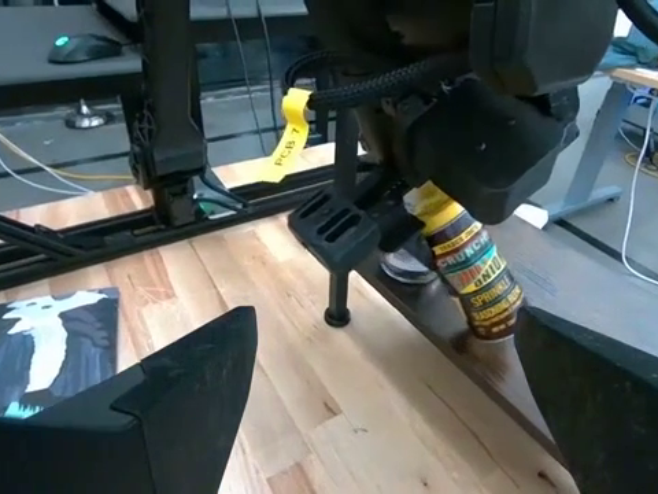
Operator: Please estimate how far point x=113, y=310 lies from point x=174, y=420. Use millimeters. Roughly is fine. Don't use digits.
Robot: four hundred ninety-eight millimetres
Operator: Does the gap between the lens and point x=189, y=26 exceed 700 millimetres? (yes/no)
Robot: no
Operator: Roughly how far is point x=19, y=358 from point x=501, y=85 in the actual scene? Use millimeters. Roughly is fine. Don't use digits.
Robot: five hundred three millimetres
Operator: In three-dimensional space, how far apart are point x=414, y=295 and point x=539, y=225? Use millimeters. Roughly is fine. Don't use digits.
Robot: one thousand nine hundred twelve millimetres
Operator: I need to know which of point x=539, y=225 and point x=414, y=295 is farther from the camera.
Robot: point x=539, y=225
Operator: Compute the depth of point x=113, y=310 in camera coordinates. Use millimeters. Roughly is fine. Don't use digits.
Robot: five hundred twelve millimetres
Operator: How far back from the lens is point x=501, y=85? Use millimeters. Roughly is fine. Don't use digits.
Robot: one hundred forty-five millimetres
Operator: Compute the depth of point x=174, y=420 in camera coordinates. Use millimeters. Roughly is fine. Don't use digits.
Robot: sixty-seven millimetres
